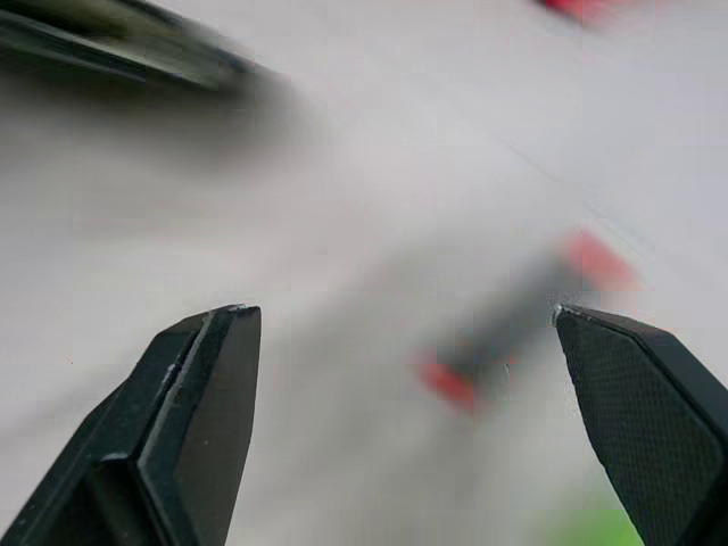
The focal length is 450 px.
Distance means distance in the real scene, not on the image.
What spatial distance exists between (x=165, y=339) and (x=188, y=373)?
0.010m

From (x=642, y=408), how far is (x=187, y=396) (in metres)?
0.070

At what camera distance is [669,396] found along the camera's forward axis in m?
0.065

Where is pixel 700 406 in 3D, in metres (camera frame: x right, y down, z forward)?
(0.047, 0.018, 0.061)

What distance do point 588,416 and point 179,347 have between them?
78 millimetres

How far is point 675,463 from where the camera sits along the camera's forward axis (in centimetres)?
6.4

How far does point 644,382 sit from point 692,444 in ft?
0.038

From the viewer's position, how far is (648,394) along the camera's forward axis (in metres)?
0.070

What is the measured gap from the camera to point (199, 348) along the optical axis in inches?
2.79

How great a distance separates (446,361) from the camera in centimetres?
17.5

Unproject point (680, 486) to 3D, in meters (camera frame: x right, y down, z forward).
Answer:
(0.046, 0.030, 0.063)

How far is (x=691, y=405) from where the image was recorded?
0.062m

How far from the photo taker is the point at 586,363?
90 millimetres

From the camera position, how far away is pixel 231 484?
0.074 m

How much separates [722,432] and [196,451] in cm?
6.9

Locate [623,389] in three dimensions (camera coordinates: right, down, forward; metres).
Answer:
(0.046, 0.020, 0.076)

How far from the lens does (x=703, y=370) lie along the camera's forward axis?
67 mm
